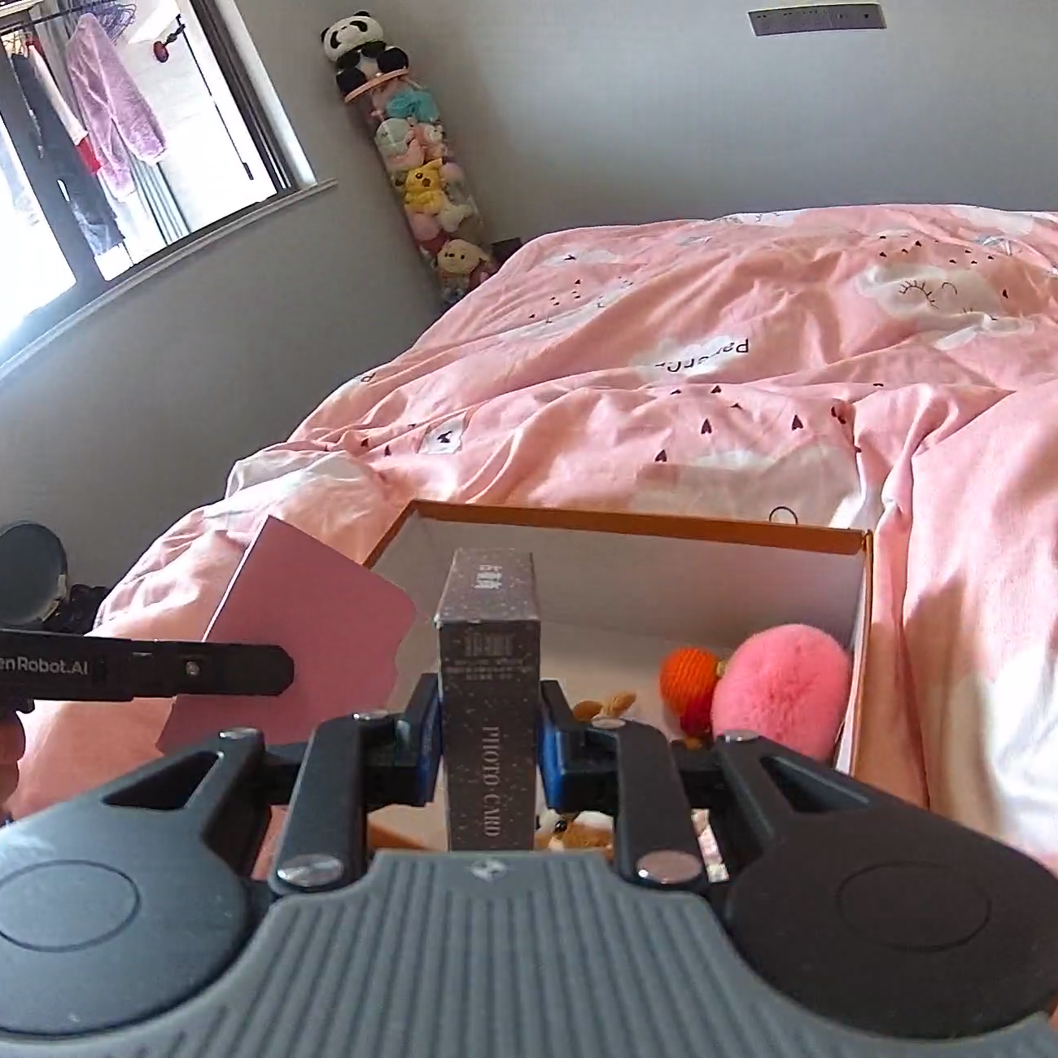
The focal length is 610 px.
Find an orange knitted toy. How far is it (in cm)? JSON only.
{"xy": [690, 676], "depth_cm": 33.7}
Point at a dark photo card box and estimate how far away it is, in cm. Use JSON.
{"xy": [491, 692], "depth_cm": 11.4}
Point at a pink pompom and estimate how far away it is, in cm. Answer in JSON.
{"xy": [780, 684], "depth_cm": 27.1}
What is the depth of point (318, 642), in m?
0.22
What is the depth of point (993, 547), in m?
0.23
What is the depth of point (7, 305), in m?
1.10
